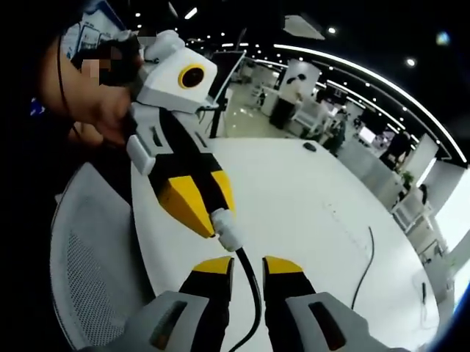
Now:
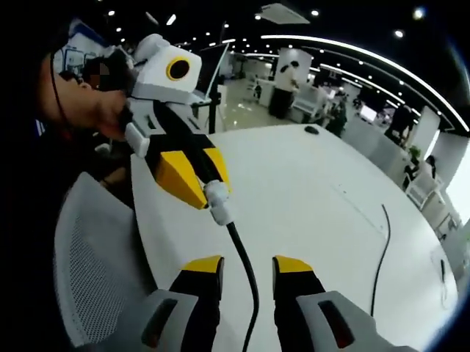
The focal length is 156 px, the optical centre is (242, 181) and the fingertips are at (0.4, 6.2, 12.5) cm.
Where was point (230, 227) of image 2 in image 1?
[239, 251]
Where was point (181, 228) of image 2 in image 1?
[177, 232]
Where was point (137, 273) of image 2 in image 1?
[132, 273]
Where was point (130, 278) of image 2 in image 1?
[125, 277]
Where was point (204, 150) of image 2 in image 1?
[212, 174]
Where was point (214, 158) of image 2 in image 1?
[221, 183]
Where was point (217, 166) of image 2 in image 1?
[224, 192]
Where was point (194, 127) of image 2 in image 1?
[202, 145]
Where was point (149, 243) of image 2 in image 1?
[145, 244]
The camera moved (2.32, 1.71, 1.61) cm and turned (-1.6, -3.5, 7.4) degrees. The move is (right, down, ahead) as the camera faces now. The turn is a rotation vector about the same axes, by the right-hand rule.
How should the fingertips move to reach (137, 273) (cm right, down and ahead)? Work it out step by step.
In image 1: (132, 273)
Lens distortion: too large to triangulate
Depth: about 20.2 cm
Right of the camera: about -19.3 cm
Down from the camera: about 16.9 cm
Offset = (right, down, depth) - fingertips = (-19.3, 16.9, 20.2) - (0.4, 6.2, 12.5) = (-19.7, 10.7, 7.7) cm
Between the fingers? no
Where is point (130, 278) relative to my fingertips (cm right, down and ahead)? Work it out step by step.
In image 1: (125, 277)
Lens distortion: too large to triangulate
Depth: about 18.1 cm
Right of the camera: about -19.8 cm
Down from the camera: about 17.1 cm
Offset = (right, down, depth) - fingertips = (-19.8, 17.1, 18.1) - (0.4, 6.2, 12.5) = (-20.2, 10.9, 5.6) cm
Between the fingers? no
